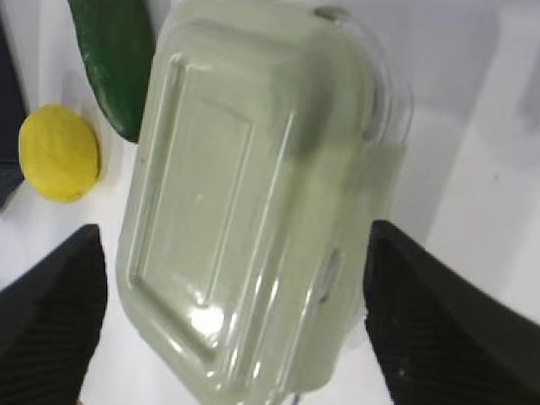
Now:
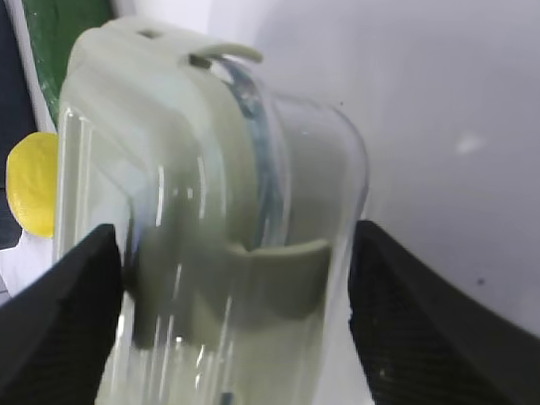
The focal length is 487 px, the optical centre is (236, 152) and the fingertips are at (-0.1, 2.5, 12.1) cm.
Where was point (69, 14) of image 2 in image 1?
out of view
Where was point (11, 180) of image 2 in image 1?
[26, 147]
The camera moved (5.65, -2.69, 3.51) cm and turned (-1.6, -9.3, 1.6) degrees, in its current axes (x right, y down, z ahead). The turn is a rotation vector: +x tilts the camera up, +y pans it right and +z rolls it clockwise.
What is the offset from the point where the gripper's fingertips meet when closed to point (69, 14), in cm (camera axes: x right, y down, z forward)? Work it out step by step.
In image 1: out of view, so can't triangulate
Depth ~ 24.2 cm
Right of the camera = (x - centre x) * depth / focal length = (69 - 236) * 24.2 / 487 = -8.3 cm
Down from the camera = (y - centre y) * depth / focal length = (14 - 152) * 24.2 / 487 = -6.9 cm
From the fingertips = (right, down, depth) - fingertips = (-8.3, -6.9, 24.2) - (-0.1, 2.5, 12.1) = (-8.2, -9.4, 12.1) cm
Between the fingers? no
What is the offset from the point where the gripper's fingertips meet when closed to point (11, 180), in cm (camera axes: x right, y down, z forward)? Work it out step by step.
In image 1: (26, 147)
Lens distortion: small
Without the rotation = (26, 147) rotated by (1.6, 9.3, -1.6) degrees = (114, 138)
Shift in x = 114 - 11 = 103 px
Pixels from centre = 114 - 236 = -122 px
Depth = (focal length * move right - pixels from centre * move ahead) / shift = (487 * 5.65 - (-122) * 3.51) / 103 = (2751.55 - (-428.22)) / 103 = 3179.77 / 103 = 30.9 cm
Right of the camera = (x - centre x) * depth / focal length = (11 - 236) * 30.9 / 487 = -14.3 cm
Down from the camera = (y - centre y) * depth / focal length = (180 - 152) * 30.9 / 487 = 1.8 cm
From the fingertips = (right, down, depth) - fingertips = (-14.3, 1.8, 30.9) - (-0.1, 2.5, 12.1) = (-14.2, -0.7, 18.8) cm
Between the fingers? no
